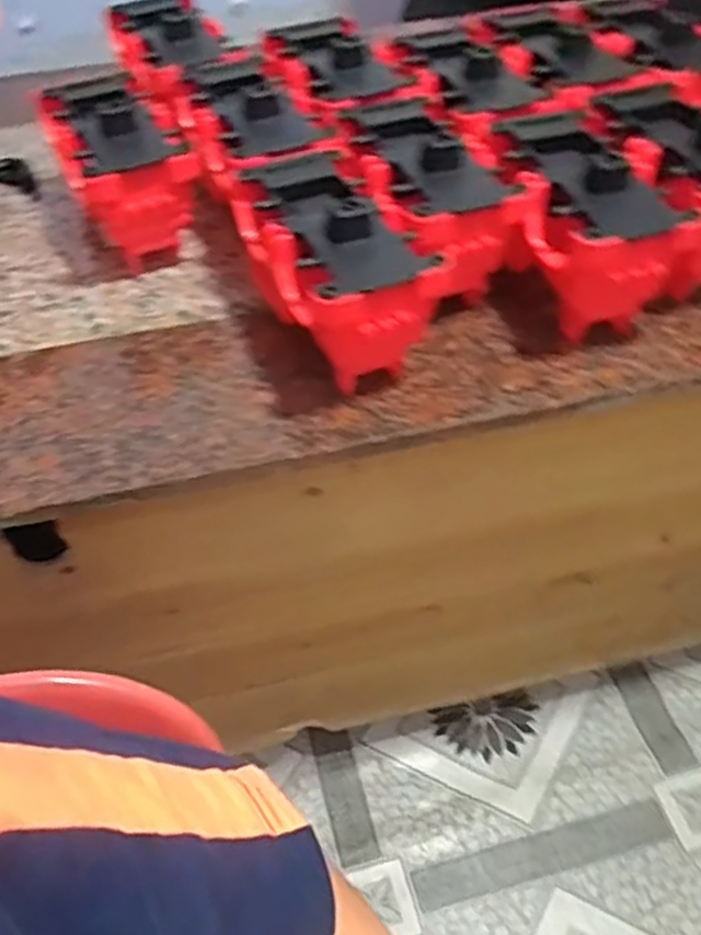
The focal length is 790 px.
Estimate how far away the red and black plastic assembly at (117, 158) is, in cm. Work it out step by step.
Edges: (64, 83), (172, 254)
True size ~ 14.8 cm
Apparent size = sqrt((172 - 64)**2 + (254 - 83)**2) = 202 px
Distance = focal length * true size / apparent size = 790 * 14.8 / 202 = 57.9 cm
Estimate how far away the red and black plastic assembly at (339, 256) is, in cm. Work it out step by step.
Edges: (242, 170), (401, 364)
True size ~ 15.4 cm
Apparent size = sqrt((401 - 242)**2 + (364 - 170)**2) = 251 px
Distance = focal length * true size / apparent size = 790 * 15.4 / 251 = 48.5 cm
